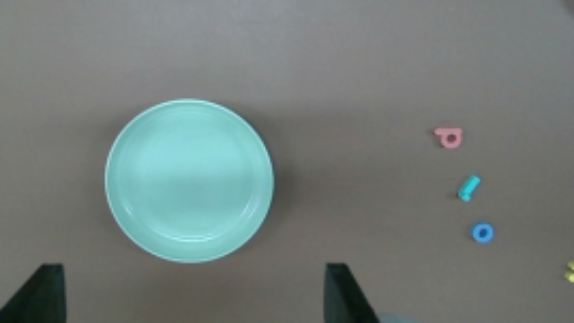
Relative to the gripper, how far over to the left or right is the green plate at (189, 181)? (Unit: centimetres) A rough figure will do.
left: 3 cm

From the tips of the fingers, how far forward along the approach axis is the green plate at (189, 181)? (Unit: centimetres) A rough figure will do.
37 cm

